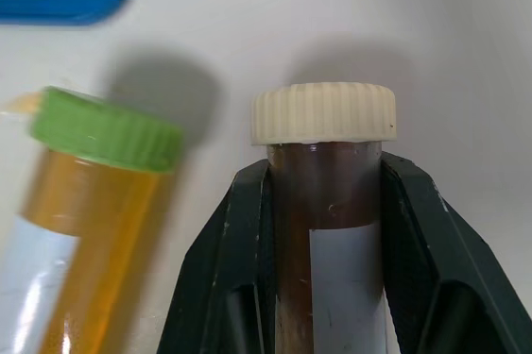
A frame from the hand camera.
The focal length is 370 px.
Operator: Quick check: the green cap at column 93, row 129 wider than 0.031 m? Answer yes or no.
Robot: no
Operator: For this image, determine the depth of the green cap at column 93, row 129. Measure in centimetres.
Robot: I'd estimate 8.3 cm.
